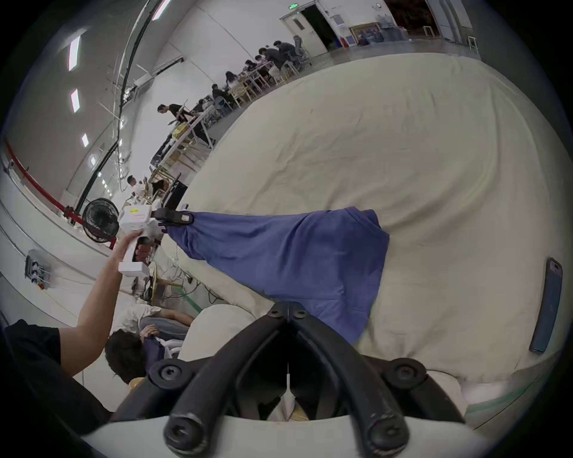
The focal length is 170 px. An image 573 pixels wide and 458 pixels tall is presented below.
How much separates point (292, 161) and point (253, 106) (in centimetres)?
110.2

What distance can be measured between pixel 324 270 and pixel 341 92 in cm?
68.4

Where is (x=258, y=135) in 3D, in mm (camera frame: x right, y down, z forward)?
(-126, -430, 694)

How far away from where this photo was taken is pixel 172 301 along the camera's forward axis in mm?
1359

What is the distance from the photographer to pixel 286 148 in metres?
0.497

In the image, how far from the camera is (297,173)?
1.350 feet

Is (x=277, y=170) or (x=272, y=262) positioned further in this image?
(x=277, y=170)

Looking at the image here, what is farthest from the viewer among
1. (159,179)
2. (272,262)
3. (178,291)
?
(159,179)

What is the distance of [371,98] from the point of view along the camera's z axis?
1.313ft

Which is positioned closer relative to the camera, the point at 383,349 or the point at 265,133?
the point at 383,349

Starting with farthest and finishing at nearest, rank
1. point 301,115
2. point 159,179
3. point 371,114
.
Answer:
1. point 159,179
2. point 301,115
3. point 371,114

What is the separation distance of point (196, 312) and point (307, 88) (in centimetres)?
172.5

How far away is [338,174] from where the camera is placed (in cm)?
33.8

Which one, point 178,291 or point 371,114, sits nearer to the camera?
point 371,114

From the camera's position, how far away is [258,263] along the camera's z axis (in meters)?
0.318

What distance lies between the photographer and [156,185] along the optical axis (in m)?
3.201

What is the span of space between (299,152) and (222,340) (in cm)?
48.4

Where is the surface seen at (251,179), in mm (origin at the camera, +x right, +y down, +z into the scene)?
(-112, -160, 525)

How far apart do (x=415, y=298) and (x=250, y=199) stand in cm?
44.4

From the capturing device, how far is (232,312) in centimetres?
27.3

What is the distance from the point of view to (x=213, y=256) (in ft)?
1.291

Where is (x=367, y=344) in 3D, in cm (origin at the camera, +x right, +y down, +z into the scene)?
(10.8, 15.5, 17.7)

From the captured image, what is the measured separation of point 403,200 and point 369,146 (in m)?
0.165
